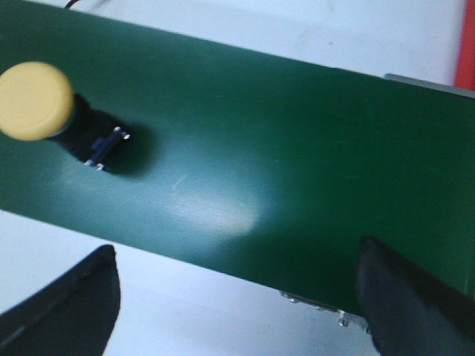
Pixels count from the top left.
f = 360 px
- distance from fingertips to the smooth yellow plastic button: 11.5 centimeters
